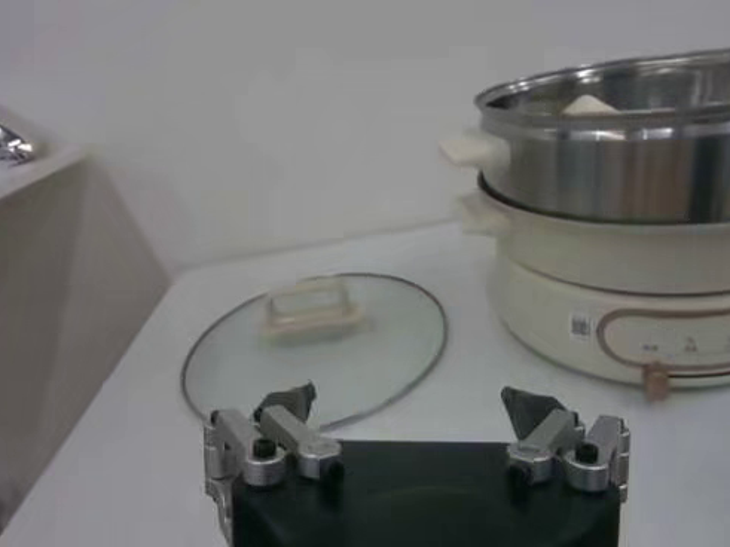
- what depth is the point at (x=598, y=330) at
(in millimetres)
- 366 mm from the camera.
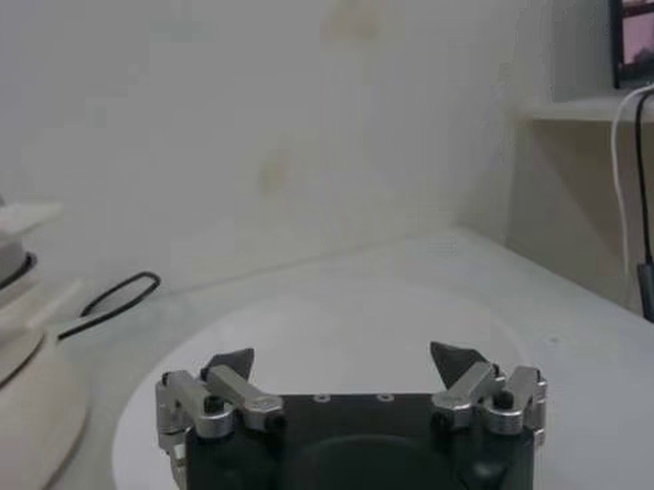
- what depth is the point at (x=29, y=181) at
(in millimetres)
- 568 mm from the camera.
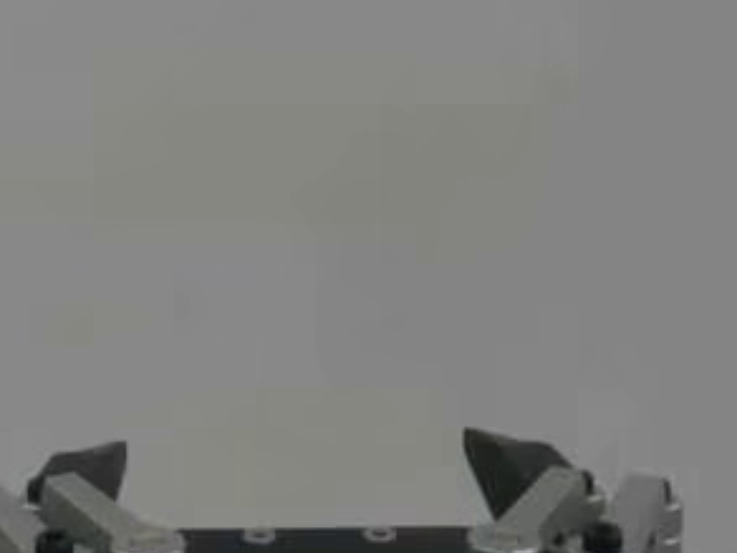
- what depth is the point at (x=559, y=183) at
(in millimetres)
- 521 mm from the camera.
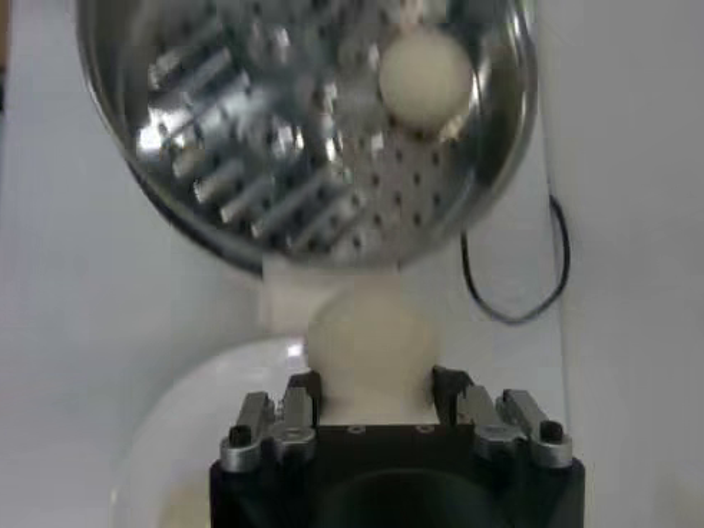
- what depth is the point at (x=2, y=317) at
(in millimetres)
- 429 mm from the camera.
